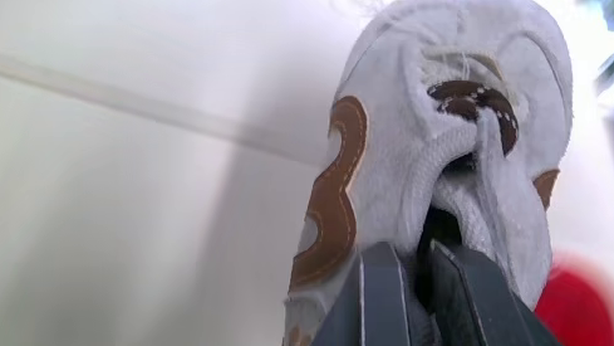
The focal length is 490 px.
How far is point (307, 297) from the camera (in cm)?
11.3
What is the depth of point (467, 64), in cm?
12.0
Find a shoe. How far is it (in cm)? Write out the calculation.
Position in the image: (452, 106)
Edge pixels: (316, 180), (546, 226)
Span in the image = sqrt((546 - 316)**2 + (226 - 180)**2) = 235 px
Actual span ~ 5.6 cm
Distance from the camera = focal length * actual span / span in the image = 490 * 5.6 / 235 = 11.7 cm
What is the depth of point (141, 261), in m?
0.19
